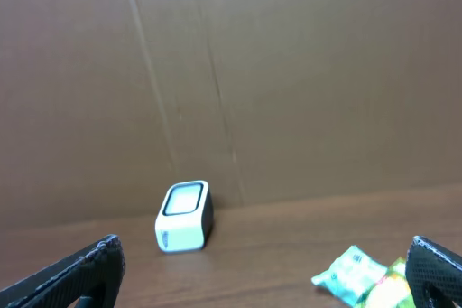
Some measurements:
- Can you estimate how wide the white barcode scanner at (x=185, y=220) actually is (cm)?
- About 10.7 cm.
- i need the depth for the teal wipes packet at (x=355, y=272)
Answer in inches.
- Around 14.8 in.
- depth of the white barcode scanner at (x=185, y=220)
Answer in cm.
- I'd say 53.3 cm.
